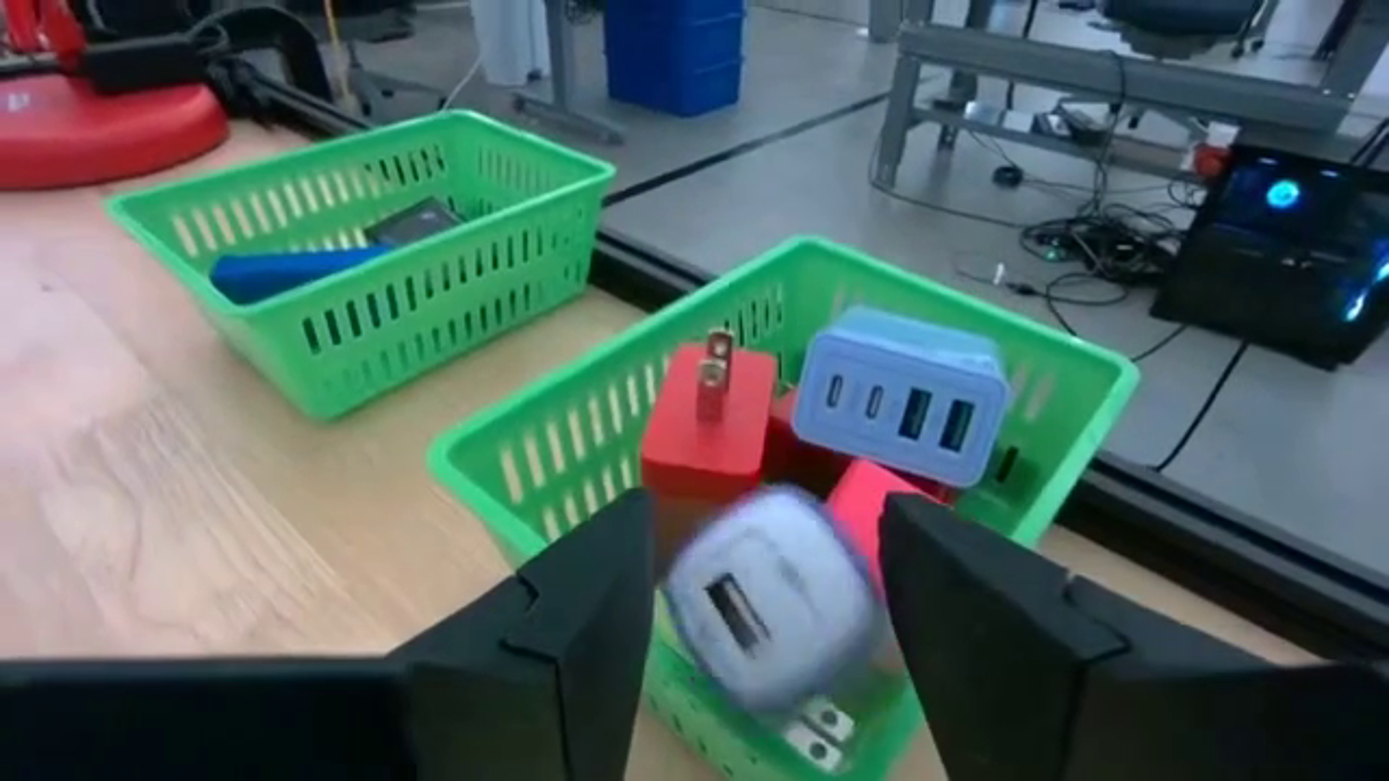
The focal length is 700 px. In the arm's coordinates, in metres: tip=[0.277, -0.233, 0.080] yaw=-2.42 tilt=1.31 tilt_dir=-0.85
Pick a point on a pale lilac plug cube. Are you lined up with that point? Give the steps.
Pale lilac plug cube: at (758, 591)
Where the gripper would land if lowered vertically: (757, 601)
Gap right in the picture ≈ 0.001 m
Gap up in the picture ≈ 0.002 m
Picture right, in the arm's axes = (cos(yaw), sin(yaw)) = (cos(-2.42), sin(-2.42)) = (-0.751, -0.661)
Picture up, in the arm's axes = (-sin(yaw), cos(yaw)) = (0.661, -0.751)
Move = gap right · picture right + gap up · picture up = 0.001 · (-0.751, -0.661) + 0.002 · (0.661, -0.751) = (0.001, -0.002) m
Target = tip + move = (0.277, -0.233) + (0.001, -0.002) = (0.278, -0.235) m
Length of the move = √(0.001² + (-0.002)²) = 0.002 m
Lined up (within 0.02 m)? 0.002 < 0.02, so yes
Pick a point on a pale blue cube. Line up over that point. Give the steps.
Pale blue cube: at (901, 402)
Where the gripper would land if lowered vertically: (757, 601)
Gap right in the picture ≈ 0.038 m
Gap up in the picture ≈ 0.055 m
Picture right, in the arm's axes = (cos(yaw), sin(yaw)) = (cos(-2.42), sin(-2.42)) = (-0.751, -0.661)
Picture up, in the arm's axes = (-sin(yaw), cos(yaw)) = (0.661, -0.751)
Move = gap right · picture right + gap up · picture up = 0.038 · (-0.751, -0.661) + 0.055 · (0.661, -0.751) = (0.008, -0.066) m
Target = tip + move = (0.277, -0.233) + (0.008, -0.066) = (0.285, -0.299) m
Length of the move = √(0.008² + (-0.066)²) = 0.066 m
Lined up before the move (within 0.02 m)? 0.066 ≥ 0.02, so no
